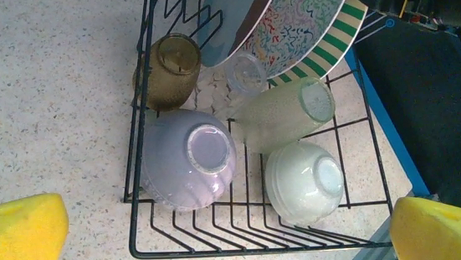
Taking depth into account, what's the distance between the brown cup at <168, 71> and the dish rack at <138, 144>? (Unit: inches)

3.6 inches

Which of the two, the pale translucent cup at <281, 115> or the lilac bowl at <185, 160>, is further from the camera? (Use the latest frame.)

The pale translucent cup

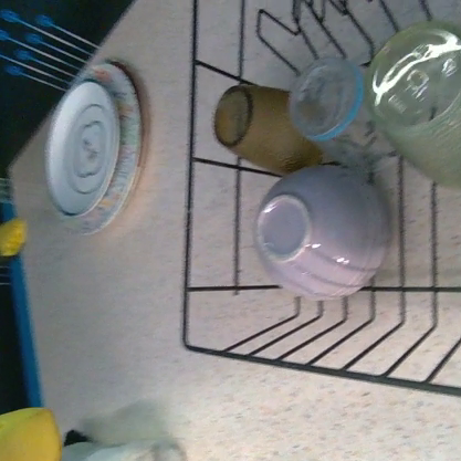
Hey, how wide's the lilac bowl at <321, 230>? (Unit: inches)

4.2 inches

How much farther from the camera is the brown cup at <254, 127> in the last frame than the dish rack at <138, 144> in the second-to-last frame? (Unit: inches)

2.7 inches

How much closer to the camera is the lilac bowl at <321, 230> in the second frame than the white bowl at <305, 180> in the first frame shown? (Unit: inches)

3.9 inches

